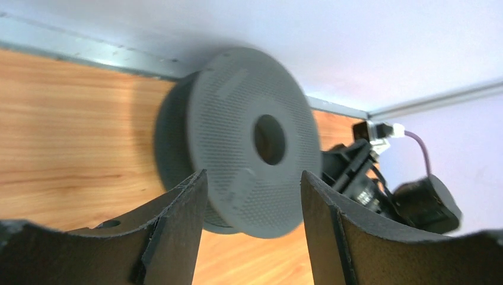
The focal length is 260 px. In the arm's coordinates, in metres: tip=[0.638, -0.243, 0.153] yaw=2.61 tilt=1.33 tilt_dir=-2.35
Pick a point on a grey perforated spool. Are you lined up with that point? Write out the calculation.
Grey perforated spool: pixel (247, 93)
Spot straight below the gripper: (154, 196)
Gap right in the picture ≈ 0.043 m
Gap up in the picture ≈ 0.095 m
Picture right, in the arm's axes = (cos(yaw), sin(yaw)) = (cos(2.61), sin(2.61)) = (-0.862, 0.507)
Picture up, in the arm's axes = (-sin(yaw), cos(yaw)) = (-0.507, -0.862)
Move = gap right × picture right + gap up × picture up = 0.043 × (-0.862, 0.507) + 0.095 × (-0.507, -0.862) = (-0.085, -0.060) m
Target = tip + move = (0.638, -0.243) + (-0.085, -0.060) = (0.553, -0.303) m
Length of the move = √((-0.085)² + (-0.060)²) = 0.104 m
Lined up (within 0.02 m)? 0.104 ≥ 0.02, so no
